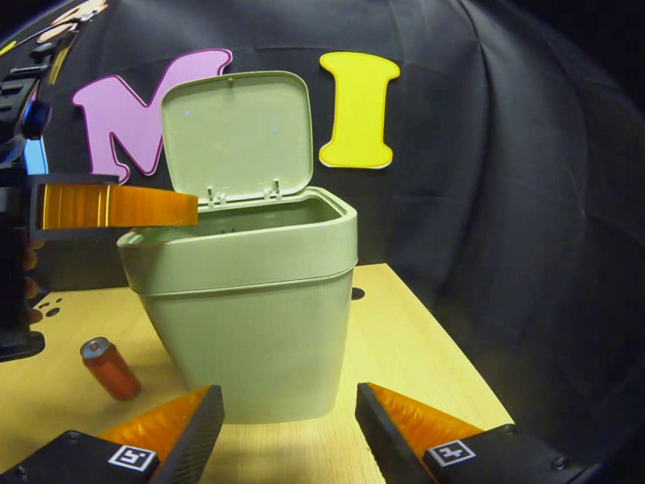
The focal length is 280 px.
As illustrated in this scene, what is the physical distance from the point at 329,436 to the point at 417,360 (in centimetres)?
19.5

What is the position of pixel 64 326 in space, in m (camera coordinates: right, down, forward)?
(-0.661, 0.225, 0.433)

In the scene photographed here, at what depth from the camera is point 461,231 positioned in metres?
0.686

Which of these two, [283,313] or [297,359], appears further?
[297,359]

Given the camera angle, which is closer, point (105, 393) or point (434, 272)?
point (105, 393)

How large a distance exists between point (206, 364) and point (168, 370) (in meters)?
0.246

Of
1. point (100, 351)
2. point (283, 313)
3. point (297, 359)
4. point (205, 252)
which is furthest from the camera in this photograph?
point (100, 351)

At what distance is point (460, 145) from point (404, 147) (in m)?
0.156

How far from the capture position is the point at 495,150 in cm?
54.7

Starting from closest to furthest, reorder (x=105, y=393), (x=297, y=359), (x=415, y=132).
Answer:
1. (x=297, y=359)
2. (x=105, y=393)
3. (x=415, y=132)

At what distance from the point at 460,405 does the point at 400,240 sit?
1.523ft

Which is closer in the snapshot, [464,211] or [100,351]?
[100,351]

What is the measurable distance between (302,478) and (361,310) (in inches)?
14.48

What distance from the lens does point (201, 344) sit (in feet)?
0.653

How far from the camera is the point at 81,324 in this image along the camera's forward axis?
45.1 cm

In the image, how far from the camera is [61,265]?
52.4 centimetres

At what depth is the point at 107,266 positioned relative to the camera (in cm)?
57.2

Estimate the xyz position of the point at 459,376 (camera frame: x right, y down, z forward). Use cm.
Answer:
(21.8, 21.8, 32.9)

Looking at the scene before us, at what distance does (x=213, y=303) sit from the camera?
0.608ft

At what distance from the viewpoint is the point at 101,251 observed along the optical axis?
0.539m

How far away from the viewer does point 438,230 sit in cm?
66.8

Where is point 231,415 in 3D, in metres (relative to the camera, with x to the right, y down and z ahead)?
(-0.102, 0.231, 0.249)

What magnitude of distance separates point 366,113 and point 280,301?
46.8 cm
